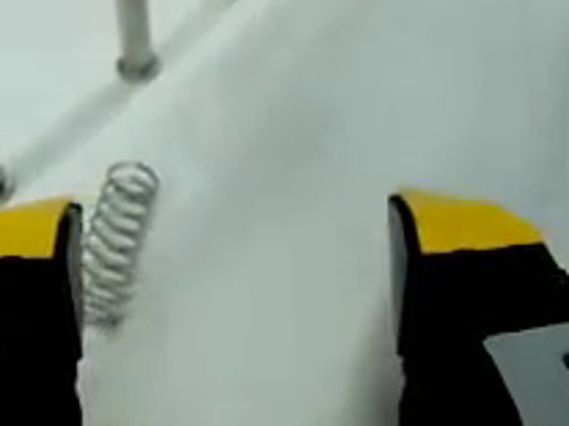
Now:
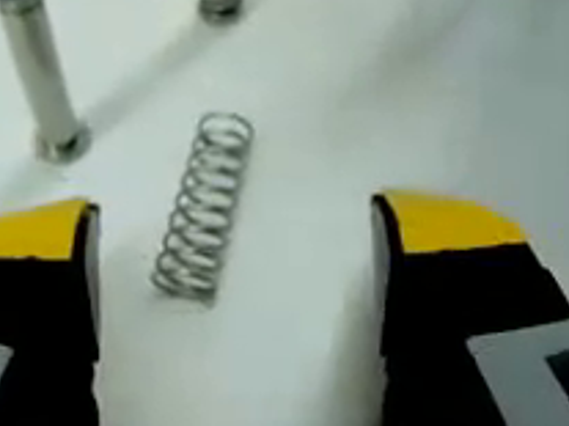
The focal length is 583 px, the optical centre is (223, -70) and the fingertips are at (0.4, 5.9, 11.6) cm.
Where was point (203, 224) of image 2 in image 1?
[108, 262]
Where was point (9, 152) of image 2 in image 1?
out of view
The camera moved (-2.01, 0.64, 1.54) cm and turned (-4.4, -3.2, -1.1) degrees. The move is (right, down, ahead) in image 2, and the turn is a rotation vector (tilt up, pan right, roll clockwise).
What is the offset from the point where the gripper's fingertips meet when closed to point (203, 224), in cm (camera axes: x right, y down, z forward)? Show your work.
In image 1: (108, 262)
Lens distortion: too large to triangulate
Depth: about 13.1 cm
Right of the camera: about -0.5 cm
Down from the camera: about 7.3 cm
From the fingertips = (right, down, depth) - fingertips = (-0.5, 7.3, 13.1) - (0.4, 5.9, 11.6) = (-0.9, 1.4, 1.5) cm
If I closed now, would that point be between the fingertips? no
